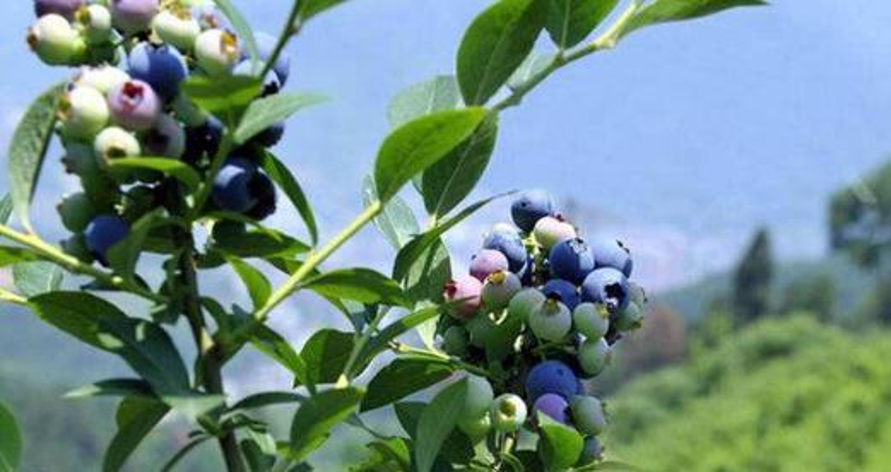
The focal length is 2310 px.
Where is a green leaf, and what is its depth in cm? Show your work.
Position in the image: (31, 149)
Opposite edges: (16, 214), (53, 86)
Span in the image = √((53 − 16)² + (214 − 86)²) = 133 px
True span ≈ 3.2 cm
Depth = focal length × true span / span in the image = 2310 × 3.2 / 133 = 55.6 cm
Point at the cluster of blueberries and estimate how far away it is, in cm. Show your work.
Position in the image: (539, 322)
Opposite edges: (515, 431), (549, 199)
Span in the image = √((549 − 515)² + (431 − 199)²) = 234 px
True span ≈ 6.6 cm
Depth = focal length × true span / span in the image = 2310 × 6.6 / 234 = 65.2 cm
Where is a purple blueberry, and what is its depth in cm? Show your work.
Position in the image: (551, 380)
Opposite edges: (525, 383), (577, 378)
Span in the image = √((577 − 525)² + (383 − 378)²) = 52 px
True span ≈ 1.4 cm
Depth = focal length × true span / span in the image = 2310 × 1.4 / 52 = 62.2 cm
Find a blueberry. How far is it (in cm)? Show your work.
Position in the image: (158, 67)
Opposite edges: (132, 50), (180, 82)
Span in the image = √((180 − 132)² + (82 − 50)²) = 58 px
True span ≈ 1.4 cm
Depth = focal length × true span / span in the image = 2310 × 1.4 / 58 = 55.8 cm
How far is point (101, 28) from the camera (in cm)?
56.0
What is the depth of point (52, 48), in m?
0.560
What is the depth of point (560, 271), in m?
0.664
